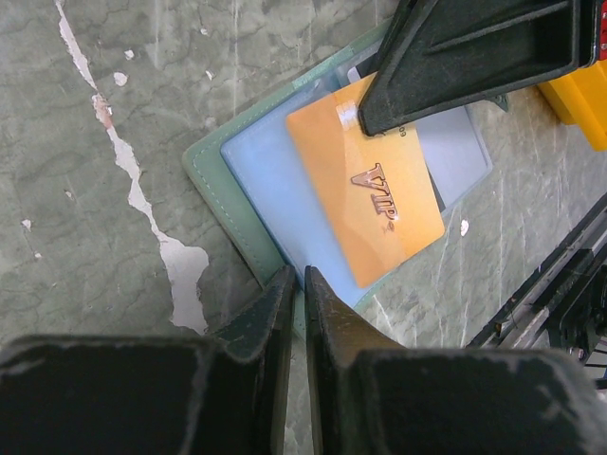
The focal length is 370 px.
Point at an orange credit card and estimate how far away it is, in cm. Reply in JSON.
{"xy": [372, 184], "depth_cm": 16.2}
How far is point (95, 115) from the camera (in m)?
0.114
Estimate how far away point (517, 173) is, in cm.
27.4
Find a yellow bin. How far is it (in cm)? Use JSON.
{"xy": [576, 95], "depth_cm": 25.3}
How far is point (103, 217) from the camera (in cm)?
11.6
